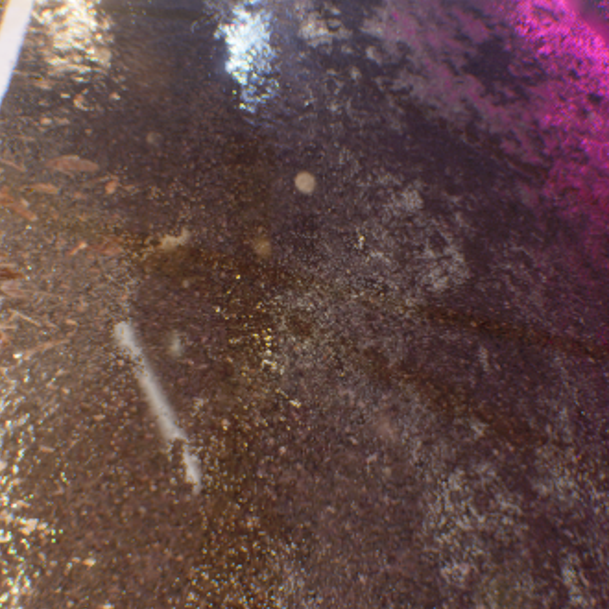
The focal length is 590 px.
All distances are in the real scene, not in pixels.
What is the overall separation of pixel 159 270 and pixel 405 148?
5.39ft

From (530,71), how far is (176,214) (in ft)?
9.59

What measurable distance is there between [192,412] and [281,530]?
0.53m

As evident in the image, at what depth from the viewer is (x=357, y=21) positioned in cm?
437

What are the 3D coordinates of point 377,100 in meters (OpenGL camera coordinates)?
(0.46, 1.26, -3.70)

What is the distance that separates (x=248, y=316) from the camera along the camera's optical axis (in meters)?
2.45

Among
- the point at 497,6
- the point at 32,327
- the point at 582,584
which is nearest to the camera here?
the point at 582,584

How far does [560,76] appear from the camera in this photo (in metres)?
4.24

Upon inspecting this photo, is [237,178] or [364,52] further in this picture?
[364,52]

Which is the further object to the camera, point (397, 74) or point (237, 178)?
point (397, 74)

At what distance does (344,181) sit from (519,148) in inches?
47.4

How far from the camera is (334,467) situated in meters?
2.05

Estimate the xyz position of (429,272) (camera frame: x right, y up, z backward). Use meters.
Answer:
(0.59, 0.15, -2.76)

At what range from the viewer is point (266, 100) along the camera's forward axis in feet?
11.6

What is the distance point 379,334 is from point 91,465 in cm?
122

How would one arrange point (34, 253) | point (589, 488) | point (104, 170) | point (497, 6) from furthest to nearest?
point (497, 6)
point (104, 170)
point (34, 253)
point (589, 488)

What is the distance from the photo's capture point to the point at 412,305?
2606 millimetres

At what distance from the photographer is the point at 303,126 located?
134 inches

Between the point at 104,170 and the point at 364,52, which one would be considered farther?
the point at 364,52

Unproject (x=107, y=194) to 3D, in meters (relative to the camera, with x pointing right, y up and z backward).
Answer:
(-0.92, 0.51, -2.82)

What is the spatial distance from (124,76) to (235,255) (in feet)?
5.11

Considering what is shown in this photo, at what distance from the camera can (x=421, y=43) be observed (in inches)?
169

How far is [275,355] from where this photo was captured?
234 cm
